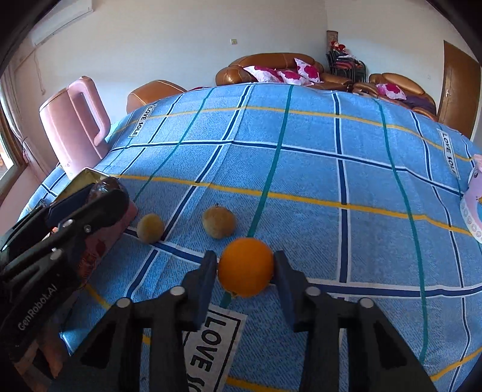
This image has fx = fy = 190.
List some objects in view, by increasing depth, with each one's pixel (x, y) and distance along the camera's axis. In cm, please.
- small brown fruit: [218, 222]; 14.0 cm
- pink box: [98, 244]; 14.2 cm
- small brown fruit: [150, 228]; 14.7 cm
- brown leather sofa: [152, 91]; 91.2 cm
- pink floral pillow: [262, 74]; 172.2 cm
- brown leather sofa: [235, 73]; 181.9 cm
- pink floral pillow: [288, 77]; 185.5 cm
- pink floral pillow: [307, 71]; 207.3 cm

